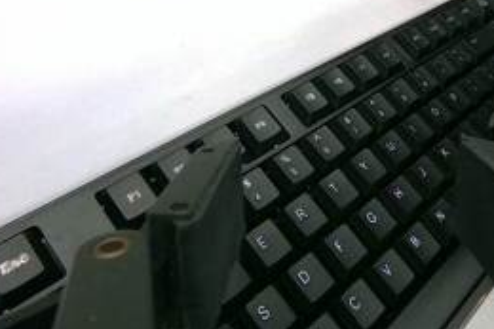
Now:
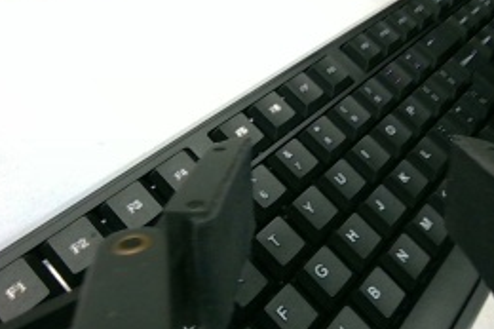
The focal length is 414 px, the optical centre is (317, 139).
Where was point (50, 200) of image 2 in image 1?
[148, 138]
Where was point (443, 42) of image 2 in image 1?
[486, 42]
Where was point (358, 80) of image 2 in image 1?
[408, 67]
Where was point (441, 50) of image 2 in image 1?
[484, 49]
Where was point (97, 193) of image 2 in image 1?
[194, 132]
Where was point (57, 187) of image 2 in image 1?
[154, 129]
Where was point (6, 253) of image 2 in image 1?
[126, 169]
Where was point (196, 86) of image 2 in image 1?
[267, 59]
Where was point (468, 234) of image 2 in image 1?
on the gripper
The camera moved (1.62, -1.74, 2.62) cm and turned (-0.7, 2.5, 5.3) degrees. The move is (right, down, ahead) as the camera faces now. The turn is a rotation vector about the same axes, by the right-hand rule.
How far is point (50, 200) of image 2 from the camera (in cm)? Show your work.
Same point in image 1: (148, 138)
Lens distortion: small
Without the rotation = (148, 138) rotated by (0.7, -2.5, -5.3) degrees = (127, 150)
Shift in x = 127 - 50 = 77 px
Pixels from centre = 127 - 317 = -190 px
Depth = (focal length * move right - pixels from centre * move ahead) / shift = (414 * 1.62 - (-190) * 2.62) / 77 = (670.68 - (-497.8)) / 77 = 1168.48 / 77 = 15.2 cm
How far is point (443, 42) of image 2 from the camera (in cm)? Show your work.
Same point in image 1: (486, 42)
Lens distortion: small
Without the rotation = (486, 42) rotated by (0.7, -2.5, -5.3) degrees = (456, 24)
Shift in y = 24 - 42 = -18 px
Pixels from centre = 24 - 139 = -115 px
Depth = (focal length * move down - pixels from centre * move ahead) / shift = (414 * (-1.74) - (-115) * 2.62) / (-18) = (-720.36 - (-301.3)) / (-18) = -419.06 / (-18) = 23.3 cm
